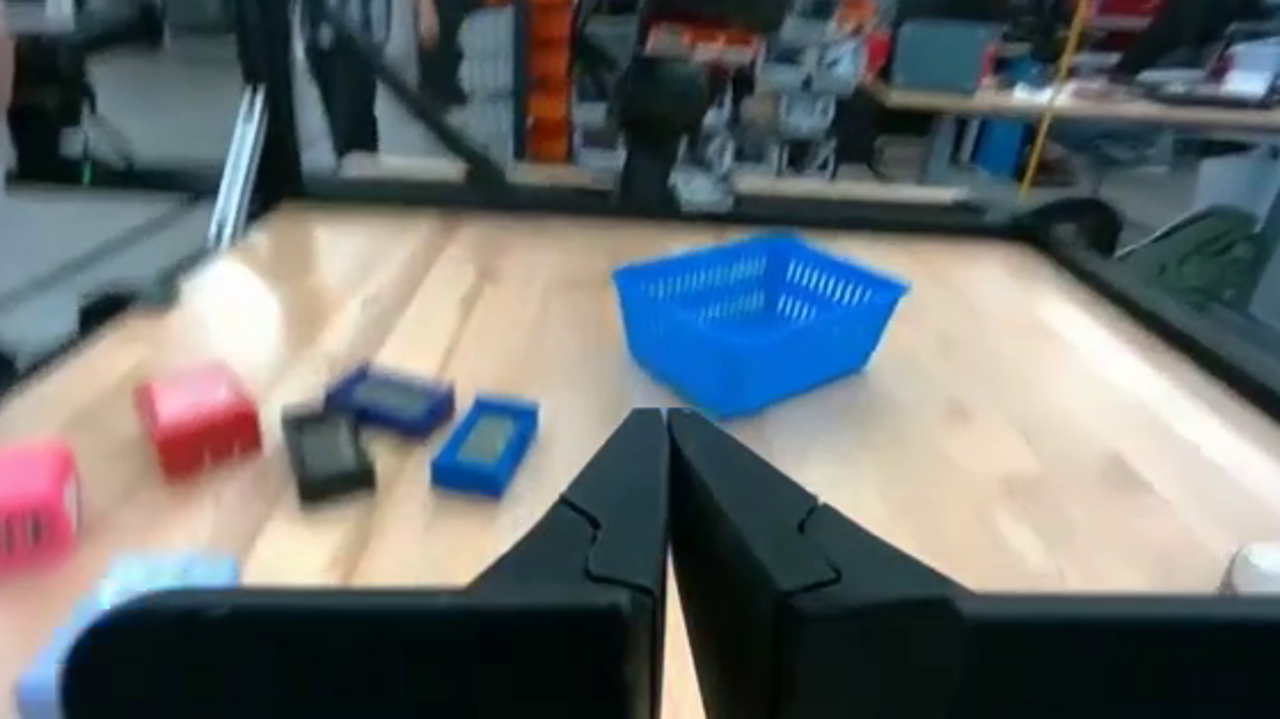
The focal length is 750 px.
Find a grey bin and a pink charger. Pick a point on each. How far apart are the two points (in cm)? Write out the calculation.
Grey bin: at (939, 53), depth ≈ 193.1 cm
Pink charger: at (19, 516), depth ≈ 28.5 cm
Offset in the image plane ≈ 135.8 cm
Depth offset = 193.1 − 28.5 = 164.6 cm
Straight-line distance = √(offset in the image plane² + depth offset²) = √(135.8² + 164.6²) = 213.4 cm
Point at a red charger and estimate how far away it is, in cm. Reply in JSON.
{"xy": [198, 408], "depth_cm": 35.3}
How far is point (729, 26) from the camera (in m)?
0.541
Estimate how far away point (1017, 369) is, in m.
0.473
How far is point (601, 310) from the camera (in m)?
0.533
